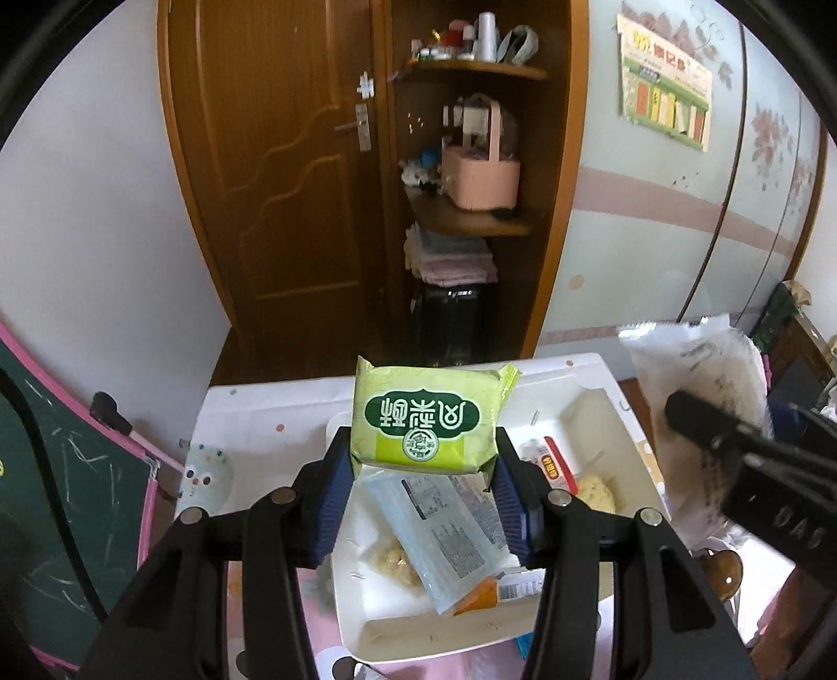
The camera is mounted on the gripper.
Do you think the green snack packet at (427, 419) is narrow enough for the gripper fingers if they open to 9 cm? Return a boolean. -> true
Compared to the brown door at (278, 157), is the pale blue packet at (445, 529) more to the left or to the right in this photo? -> right
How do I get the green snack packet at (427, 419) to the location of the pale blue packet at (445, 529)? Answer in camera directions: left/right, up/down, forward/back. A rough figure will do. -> 2 cm right / 14 cm down / 16 cm forward
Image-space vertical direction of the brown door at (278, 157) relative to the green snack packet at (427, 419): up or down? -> up
